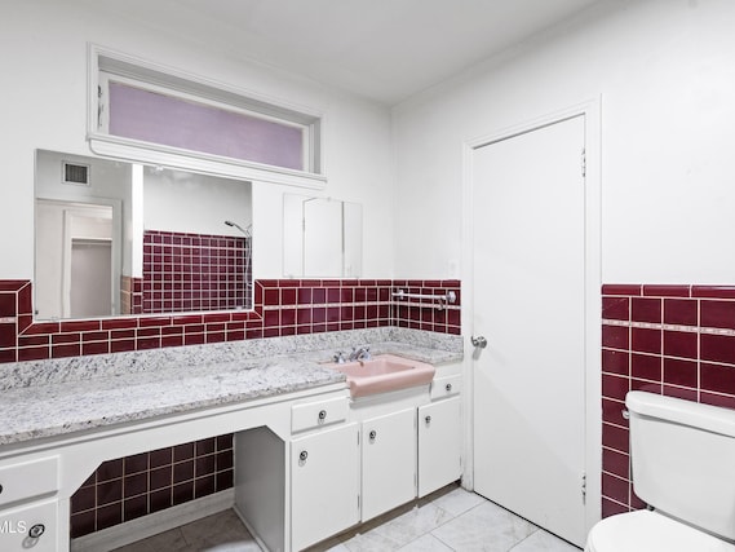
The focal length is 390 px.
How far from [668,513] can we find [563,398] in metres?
0.56

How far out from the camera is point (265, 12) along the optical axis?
181 centimetres

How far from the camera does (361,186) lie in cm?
266

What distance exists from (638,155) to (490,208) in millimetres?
716

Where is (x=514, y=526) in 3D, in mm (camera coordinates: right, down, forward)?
(740, 1269, 2007)

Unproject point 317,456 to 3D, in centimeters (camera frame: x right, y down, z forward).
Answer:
(-23, 80, 172)

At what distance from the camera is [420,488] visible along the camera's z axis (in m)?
2.12

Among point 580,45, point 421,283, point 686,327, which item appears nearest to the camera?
point 686,327

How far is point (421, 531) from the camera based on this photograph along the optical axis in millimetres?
1938

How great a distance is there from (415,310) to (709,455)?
1595 millimetres

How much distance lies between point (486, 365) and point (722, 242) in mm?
1173

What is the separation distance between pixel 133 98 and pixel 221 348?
4.38 feet

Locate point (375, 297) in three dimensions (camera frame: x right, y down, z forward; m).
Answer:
(0.05, 0.16, 2.75)

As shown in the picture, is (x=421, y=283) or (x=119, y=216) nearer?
(x=119, y=216)

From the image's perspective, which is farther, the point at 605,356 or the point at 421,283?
the point at 421,283

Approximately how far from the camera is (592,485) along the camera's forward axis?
5.96 ft

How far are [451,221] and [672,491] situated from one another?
160cm

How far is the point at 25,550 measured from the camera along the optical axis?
1.12m

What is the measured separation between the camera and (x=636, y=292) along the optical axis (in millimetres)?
1698

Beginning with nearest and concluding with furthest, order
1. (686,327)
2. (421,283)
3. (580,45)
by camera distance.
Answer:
(686,327) → (580,45) → (421,283)

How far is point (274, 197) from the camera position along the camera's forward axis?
2239mm

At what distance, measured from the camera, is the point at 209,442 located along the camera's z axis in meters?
2.04

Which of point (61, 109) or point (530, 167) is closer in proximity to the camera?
point (61, 109)
